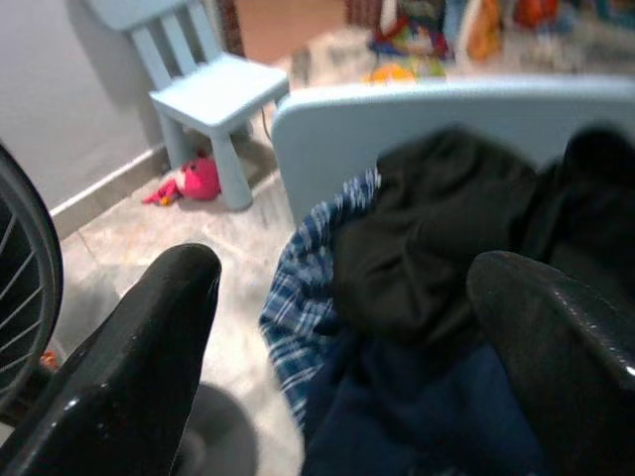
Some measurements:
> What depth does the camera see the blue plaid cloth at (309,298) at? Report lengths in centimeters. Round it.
29 centimeters
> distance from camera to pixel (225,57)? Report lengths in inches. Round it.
47 inches
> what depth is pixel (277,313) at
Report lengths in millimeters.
273 millimeters
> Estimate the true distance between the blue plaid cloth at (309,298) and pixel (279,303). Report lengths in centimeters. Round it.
2 centimeters
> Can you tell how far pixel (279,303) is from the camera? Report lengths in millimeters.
277 millimeters
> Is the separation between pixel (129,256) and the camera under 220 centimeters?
Yes
